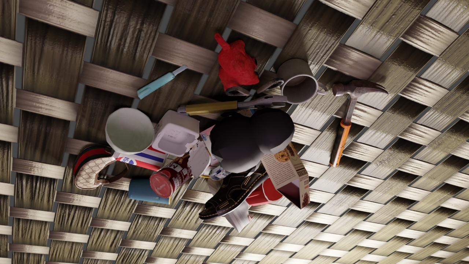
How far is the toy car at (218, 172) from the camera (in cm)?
93.7
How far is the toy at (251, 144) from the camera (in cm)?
76.0
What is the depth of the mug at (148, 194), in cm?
101.4
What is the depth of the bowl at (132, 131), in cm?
81.7
